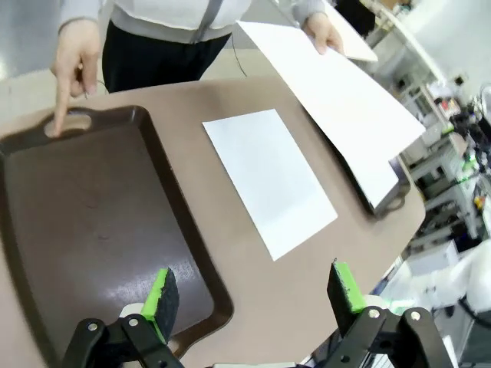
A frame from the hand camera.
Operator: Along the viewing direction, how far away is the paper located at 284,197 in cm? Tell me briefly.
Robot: Estimated at 55.6 centimeters.
